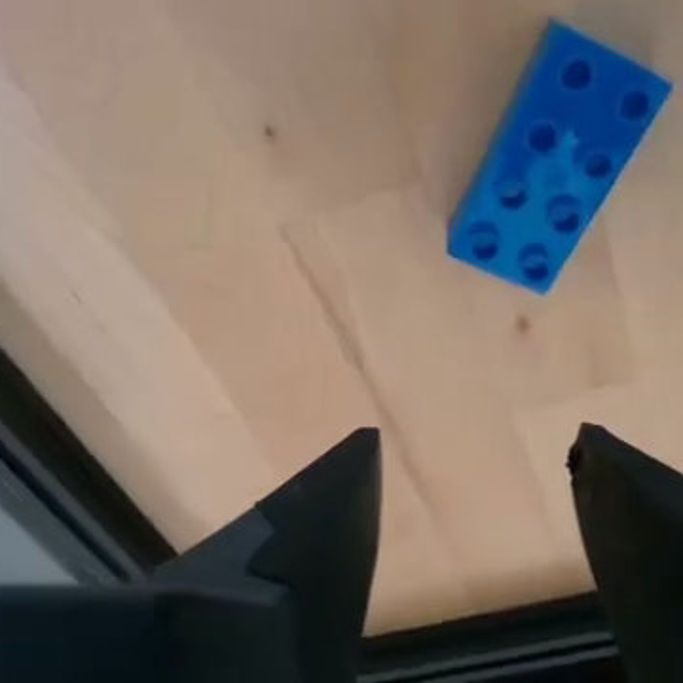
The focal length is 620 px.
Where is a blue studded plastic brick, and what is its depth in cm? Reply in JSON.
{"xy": [589, 95], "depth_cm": 15.3}
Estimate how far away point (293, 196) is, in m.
0.19
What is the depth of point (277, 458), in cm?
25.2
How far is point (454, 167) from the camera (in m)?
0.18
